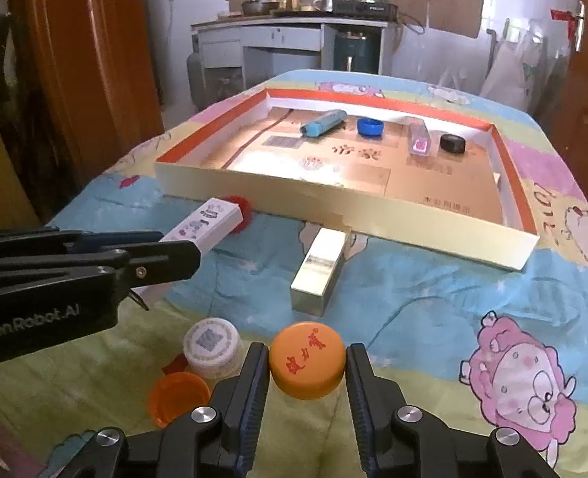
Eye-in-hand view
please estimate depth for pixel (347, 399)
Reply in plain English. It's about 13.3 cm away.
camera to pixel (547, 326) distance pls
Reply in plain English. That's 15.0 cm.
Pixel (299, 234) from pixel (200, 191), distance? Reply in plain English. It's about 9.3 cm.
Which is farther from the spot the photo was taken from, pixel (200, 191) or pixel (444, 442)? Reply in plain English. I think pixel (200, 191).
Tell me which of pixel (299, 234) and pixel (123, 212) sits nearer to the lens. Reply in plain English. Pixel (299, 234) is the nearer one.
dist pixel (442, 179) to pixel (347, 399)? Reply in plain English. Around 21.4 cm.
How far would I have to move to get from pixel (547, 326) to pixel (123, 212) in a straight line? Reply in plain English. Around 33.3 cm.
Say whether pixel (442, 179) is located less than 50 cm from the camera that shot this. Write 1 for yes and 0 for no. 1
